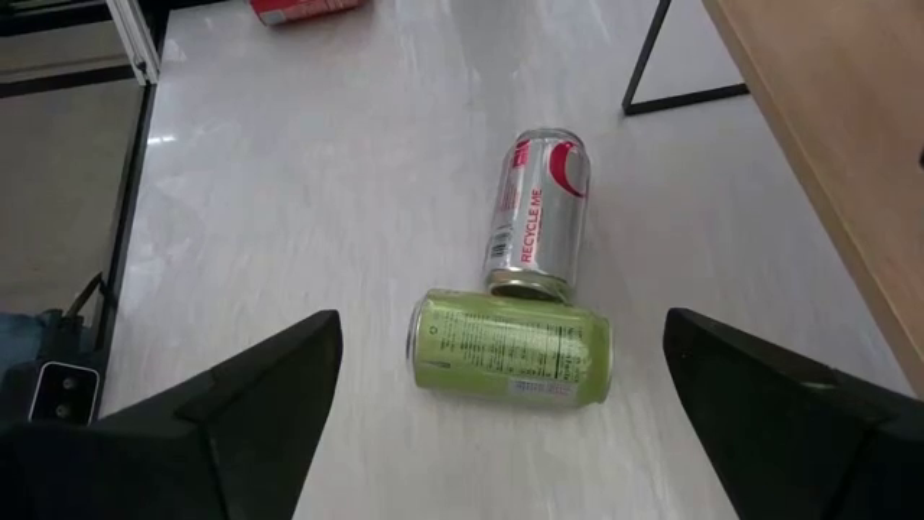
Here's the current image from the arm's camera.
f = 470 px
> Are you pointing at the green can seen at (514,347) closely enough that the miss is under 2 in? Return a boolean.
False
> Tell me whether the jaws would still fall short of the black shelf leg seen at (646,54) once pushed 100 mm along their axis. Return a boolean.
True
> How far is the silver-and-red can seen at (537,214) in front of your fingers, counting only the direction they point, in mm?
201 mm.
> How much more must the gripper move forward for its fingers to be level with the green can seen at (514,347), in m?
0.143 m.
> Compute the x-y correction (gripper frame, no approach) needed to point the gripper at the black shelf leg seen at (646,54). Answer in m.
Right 0.127 m, then up 0.077 m.
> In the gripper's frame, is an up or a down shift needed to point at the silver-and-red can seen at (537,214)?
Down.
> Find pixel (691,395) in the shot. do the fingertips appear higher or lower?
Higher.
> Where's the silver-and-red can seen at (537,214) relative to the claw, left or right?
Right.
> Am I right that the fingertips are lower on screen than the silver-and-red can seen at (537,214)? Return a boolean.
True.
